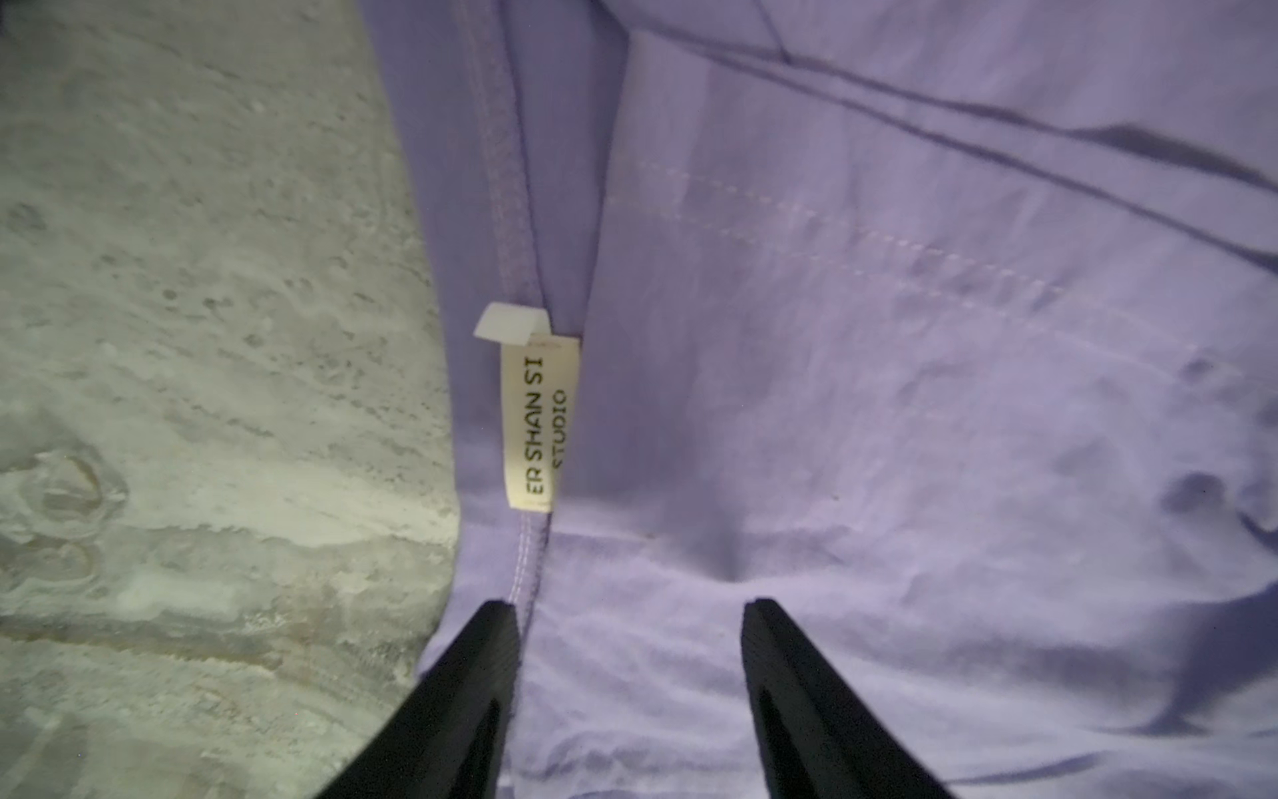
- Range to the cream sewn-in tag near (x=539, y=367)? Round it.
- 10 centimeters
